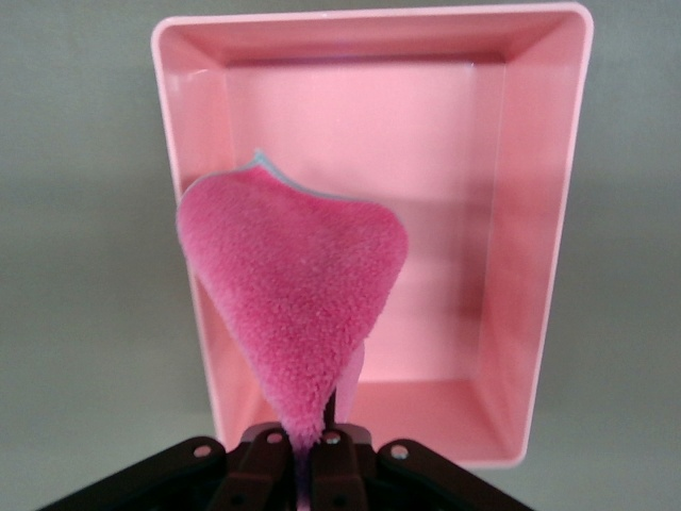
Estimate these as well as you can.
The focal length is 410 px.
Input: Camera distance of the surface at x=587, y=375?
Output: 0.411 metres from the camera.
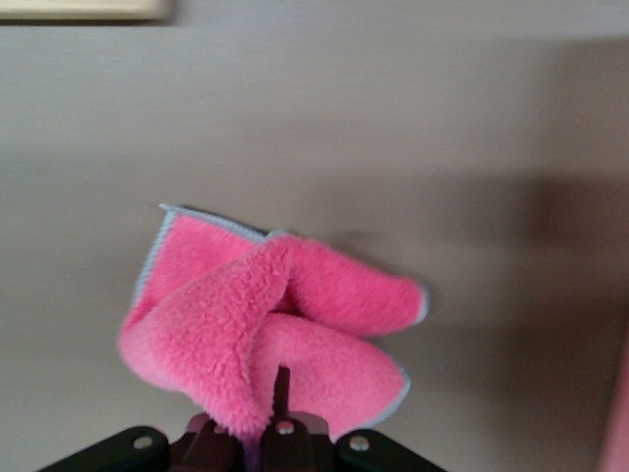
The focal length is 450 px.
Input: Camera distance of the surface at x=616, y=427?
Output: 0.227 metres from the camera.
